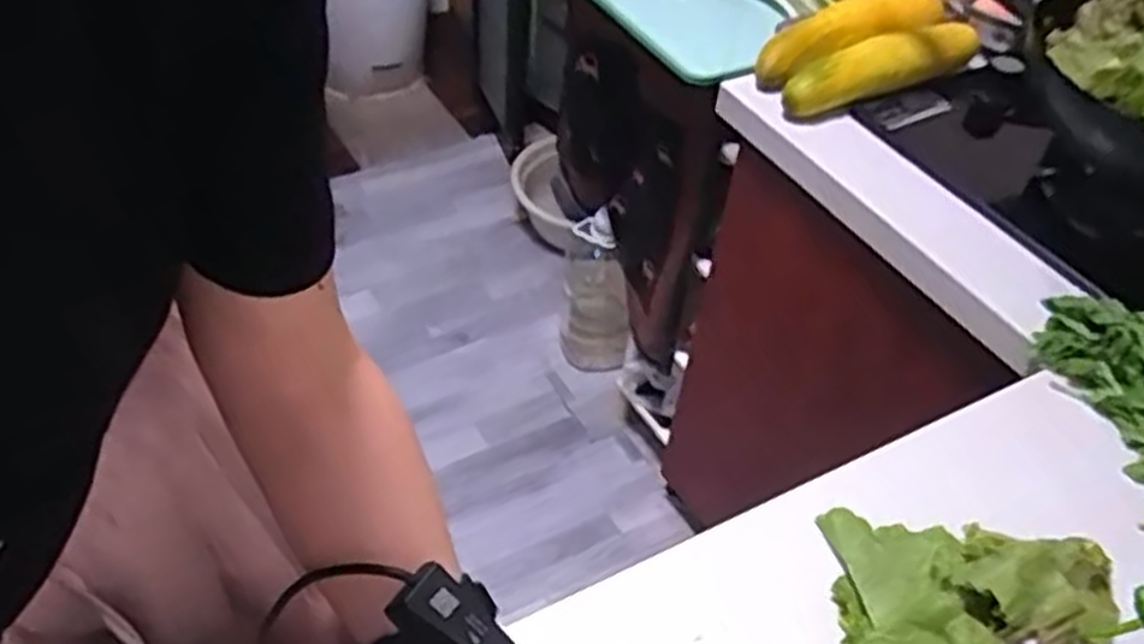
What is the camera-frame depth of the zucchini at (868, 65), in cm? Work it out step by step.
Opposite edges: (781, 100), (978, 34)
Real size across the view ≈ 23.7 cm
Size in pixels = √((978 − 781)² + (100 − 34)²) = 208 px
Focal length ≈ 910 px
Depth = focal length × real size / size in pixels = 910 × 23.7 / 208 = 103.7 cm
